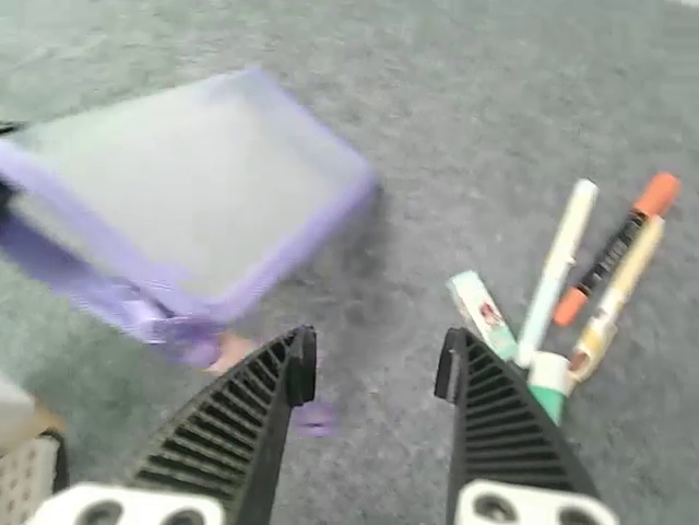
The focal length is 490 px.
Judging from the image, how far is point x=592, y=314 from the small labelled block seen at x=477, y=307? 0.078 metres
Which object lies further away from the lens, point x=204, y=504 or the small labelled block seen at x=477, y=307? the small labelled block seen at x=477, y=307
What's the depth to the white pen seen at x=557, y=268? 0.331 metres
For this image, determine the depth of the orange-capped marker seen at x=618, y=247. 0.342 metres
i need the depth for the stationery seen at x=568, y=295 0.328 metres
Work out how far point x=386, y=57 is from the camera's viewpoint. 0.400 metres
